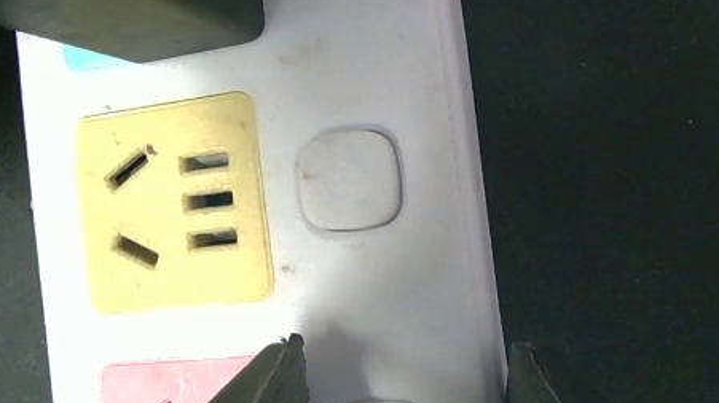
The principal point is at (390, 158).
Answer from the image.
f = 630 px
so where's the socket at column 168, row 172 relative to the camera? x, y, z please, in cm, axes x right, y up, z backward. (-3.6, -0.2, -10.2)
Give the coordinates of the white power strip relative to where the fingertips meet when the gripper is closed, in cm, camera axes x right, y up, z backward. (-0.8, 4.5, 0.0)
